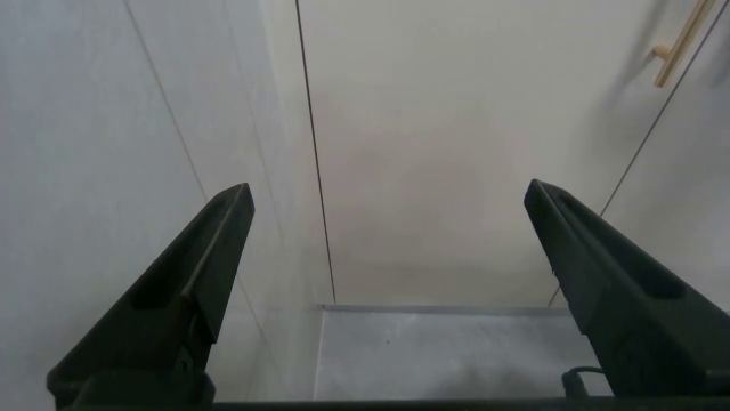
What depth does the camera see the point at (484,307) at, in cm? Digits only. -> 70.9
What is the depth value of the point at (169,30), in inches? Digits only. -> 6.8
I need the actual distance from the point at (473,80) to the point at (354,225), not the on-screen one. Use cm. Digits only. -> 25.4
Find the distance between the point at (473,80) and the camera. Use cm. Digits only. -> 37.6
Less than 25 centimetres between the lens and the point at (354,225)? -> no
